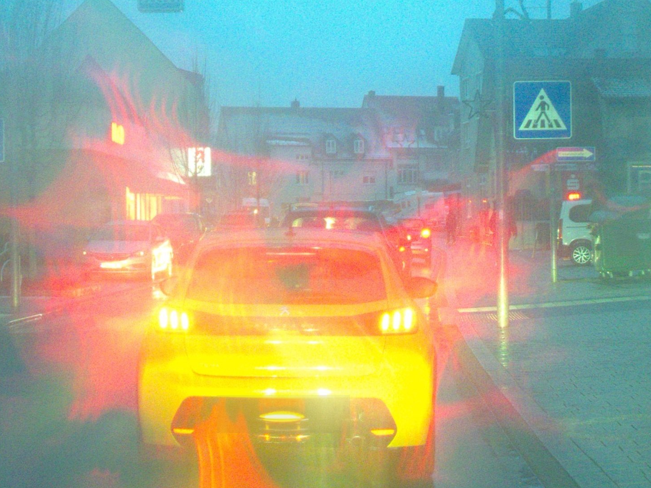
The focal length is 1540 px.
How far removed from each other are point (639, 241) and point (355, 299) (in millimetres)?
23220

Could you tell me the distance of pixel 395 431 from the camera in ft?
26.9

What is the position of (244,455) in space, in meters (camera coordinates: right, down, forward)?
(-0.43, 1.11, 8.13)

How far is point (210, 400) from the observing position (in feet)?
26.8

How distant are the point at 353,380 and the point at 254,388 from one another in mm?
524

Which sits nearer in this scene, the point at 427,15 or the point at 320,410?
the point at 320,410

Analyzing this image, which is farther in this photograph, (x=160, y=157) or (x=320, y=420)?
(x=160, y=157)

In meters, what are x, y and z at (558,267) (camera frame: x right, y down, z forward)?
(4.86, 0.48, 32.09)

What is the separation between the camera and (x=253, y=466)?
812 cm

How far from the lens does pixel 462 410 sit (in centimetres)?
820

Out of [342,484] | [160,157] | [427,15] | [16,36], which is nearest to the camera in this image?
[342,484]

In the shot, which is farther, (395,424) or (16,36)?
(16,36)

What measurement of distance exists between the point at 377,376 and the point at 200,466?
3.46 feet

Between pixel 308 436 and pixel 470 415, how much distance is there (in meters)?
0.87

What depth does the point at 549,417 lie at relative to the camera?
11410 mm

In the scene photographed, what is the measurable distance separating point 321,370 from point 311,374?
6 centimetres

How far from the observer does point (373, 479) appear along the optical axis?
8136mm

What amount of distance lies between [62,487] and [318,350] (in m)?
1.61

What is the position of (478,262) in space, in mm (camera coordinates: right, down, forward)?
(1982, 242, 19918)

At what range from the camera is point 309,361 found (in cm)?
819

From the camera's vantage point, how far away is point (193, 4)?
26084mm

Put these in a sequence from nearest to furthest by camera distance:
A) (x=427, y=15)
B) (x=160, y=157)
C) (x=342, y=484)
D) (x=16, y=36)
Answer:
(x=342, y=484) → (x=427, y=15) → (x=16, y=36) → (x=160, y=157)

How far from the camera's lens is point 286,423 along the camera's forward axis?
8157mm
